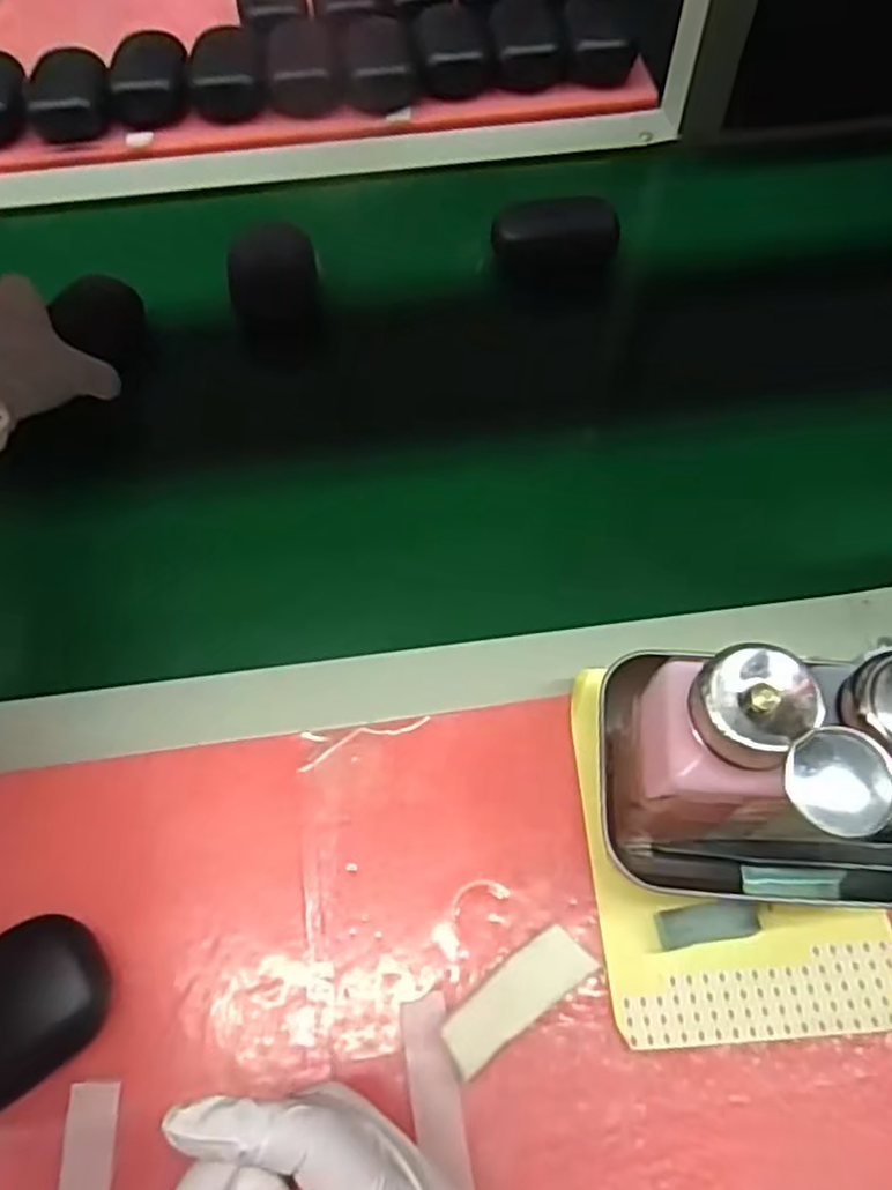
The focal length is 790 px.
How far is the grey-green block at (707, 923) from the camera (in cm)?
34.0
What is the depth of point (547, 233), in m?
0.53
